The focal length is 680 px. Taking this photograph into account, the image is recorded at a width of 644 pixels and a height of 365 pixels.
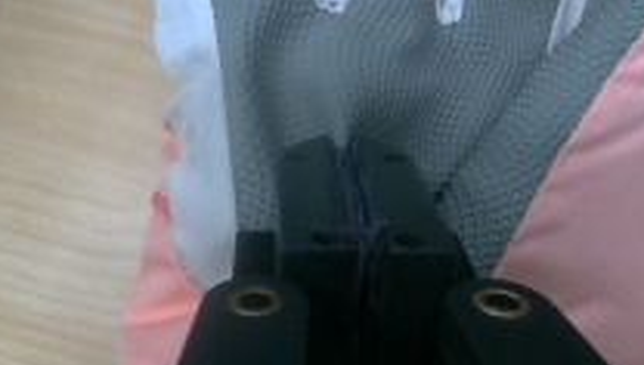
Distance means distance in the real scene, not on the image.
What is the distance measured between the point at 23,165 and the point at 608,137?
21.1 centimetres

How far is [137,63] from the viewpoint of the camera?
0.898 ft

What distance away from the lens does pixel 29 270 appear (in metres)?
0.229

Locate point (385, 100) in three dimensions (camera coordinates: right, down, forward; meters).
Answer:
(0.012, -0.016, 0.135)

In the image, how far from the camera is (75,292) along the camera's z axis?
22.3 centimetres

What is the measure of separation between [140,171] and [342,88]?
0.440 feet

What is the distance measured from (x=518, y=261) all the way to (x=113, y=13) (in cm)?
22.8

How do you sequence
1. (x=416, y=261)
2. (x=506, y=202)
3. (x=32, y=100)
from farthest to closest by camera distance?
(x=32, y=100), (x=506, y=202), (x=416, y=261)

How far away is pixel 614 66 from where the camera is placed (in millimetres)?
126

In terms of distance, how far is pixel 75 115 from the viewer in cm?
26.3

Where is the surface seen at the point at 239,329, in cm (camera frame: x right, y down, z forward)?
(-0.8, 1.5, 6.8)

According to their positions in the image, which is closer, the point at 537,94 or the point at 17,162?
the point at 537,94

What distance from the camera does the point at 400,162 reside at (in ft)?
0.348

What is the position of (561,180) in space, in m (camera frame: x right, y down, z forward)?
(0.043, 0.000, 0.124)

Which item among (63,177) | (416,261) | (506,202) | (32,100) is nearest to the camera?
(416,261)

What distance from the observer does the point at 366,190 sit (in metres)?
0.094

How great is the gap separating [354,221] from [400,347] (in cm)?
1.7

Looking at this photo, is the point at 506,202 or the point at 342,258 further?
the point at 506,202

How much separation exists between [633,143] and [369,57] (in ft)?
0.165

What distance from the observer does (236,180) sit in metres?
0.121

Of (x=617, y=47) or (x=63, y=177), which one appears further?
(x=63, y=177)

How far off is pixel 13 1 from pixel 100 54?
64 millimetres

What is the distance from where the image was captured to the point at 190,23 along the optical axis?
0.129 m
